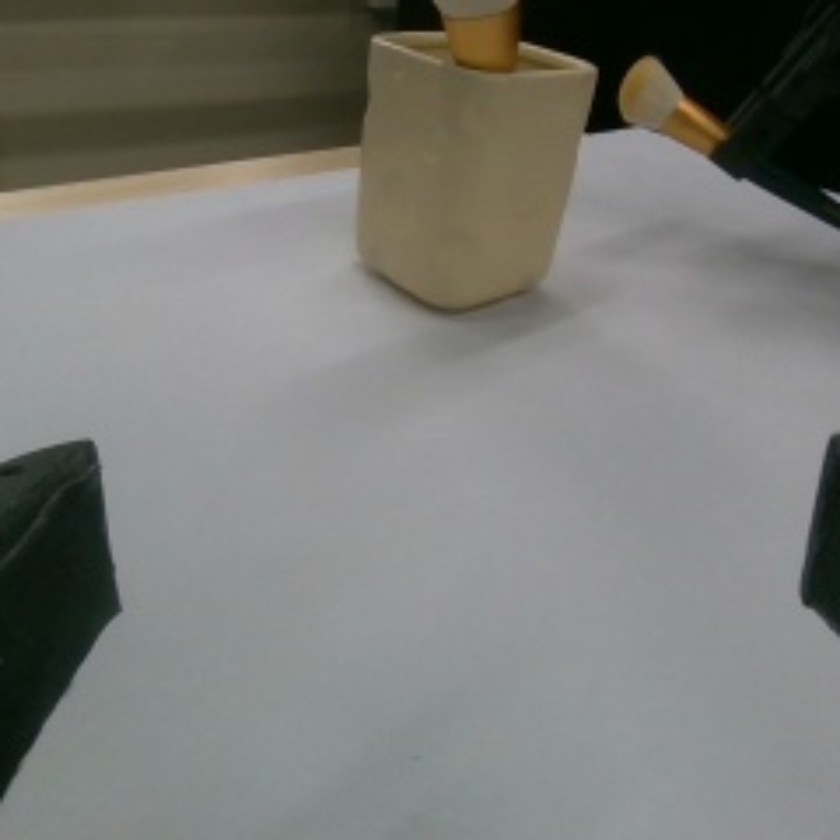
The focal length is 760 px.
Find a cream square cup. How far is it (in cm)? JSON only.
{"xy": [470, 134], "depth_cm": 30.8}
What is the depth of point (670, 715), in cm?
19.4
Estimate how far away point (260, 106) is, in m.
1.693
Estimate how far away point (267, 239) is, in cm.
41.3
